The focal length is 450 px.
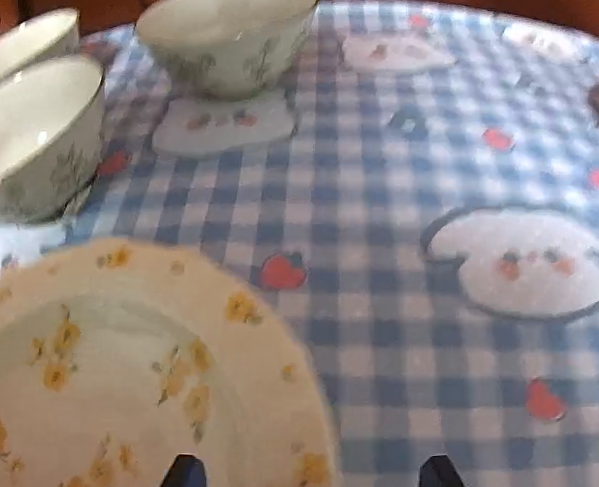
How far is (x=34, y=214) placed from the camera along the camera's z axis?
0.739 ft

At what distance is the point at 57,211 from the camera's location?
0.874 feet

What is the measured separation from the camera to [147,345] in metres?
0.17

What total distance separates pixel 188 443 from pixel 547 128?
320mm

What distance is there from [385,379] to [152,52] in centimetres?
24.1

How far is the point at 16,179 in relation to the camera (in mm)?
192

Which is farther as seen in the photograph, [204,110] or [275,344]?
[204,110]

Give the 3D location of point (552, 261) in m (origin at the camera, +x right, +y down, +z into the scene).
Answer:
(0.140, 0.003, 0.223)

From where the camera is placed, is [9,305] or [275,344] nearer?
[275,344]

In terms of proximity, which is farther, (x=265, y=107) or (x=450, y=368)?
(x=265, y=107)

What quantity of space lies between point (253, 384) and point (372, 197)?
143mm

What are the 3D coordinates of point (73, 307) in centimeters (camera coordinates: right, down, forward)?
(-9.9, 2.4, 17.7)

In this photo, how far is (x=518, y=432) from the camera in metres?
0.17

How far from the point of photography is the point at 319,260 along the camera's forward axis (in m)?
0.23

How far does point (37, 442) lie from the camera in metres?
0.16

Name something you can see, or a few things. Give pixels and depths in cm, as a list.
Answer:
- round table [496, 363]: 18.8 cm

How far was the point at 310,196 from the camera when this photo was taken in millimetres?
256

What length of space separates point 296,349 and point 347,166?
14.7 cm
